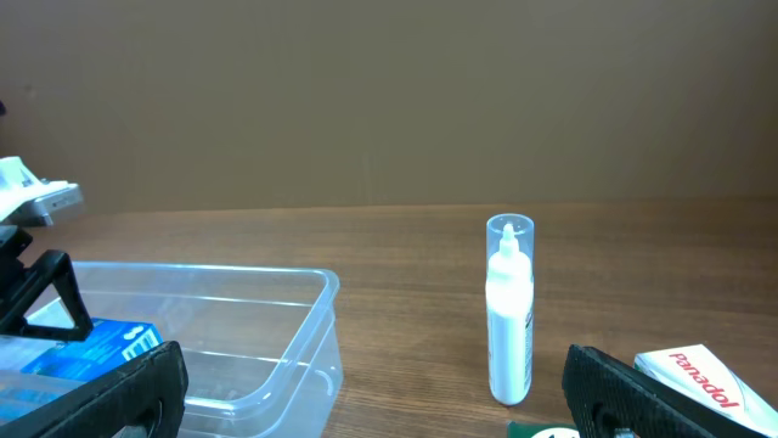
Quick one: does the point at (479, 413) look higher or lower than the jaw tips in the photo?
Lower
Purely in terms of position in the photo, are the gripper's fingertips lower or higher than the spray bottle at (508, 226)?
Lower
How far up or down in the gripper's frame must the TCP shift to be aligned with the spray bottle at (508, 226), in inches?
Down: 1.5 in
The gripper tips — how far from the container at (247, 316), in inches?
11.1 in
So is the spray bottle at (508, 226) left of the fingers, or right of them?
Right
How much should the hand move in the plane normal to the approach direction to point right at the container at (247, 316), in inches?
Left: 4.8 in, down: 5.9 in
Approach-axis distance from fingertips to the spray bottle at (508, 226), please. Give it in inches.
6.0 in
